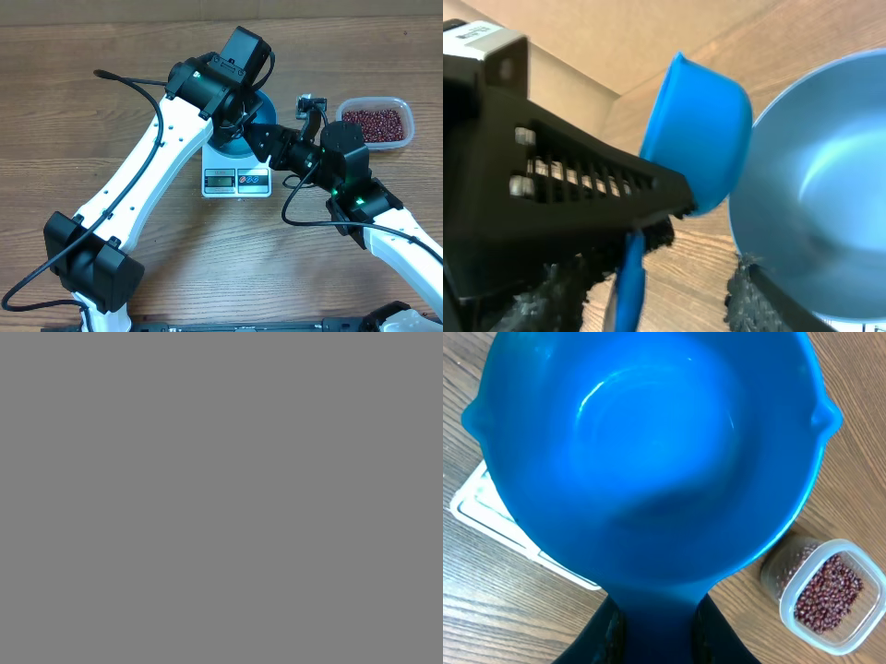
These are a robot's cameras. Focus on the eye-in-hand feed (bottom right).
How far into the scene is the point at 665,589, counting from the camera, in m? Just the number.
0.076
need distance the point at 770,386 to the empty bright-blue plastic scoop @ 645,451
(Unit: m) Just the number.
0.052
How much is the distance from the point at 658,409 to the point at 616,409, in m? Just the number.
0.017
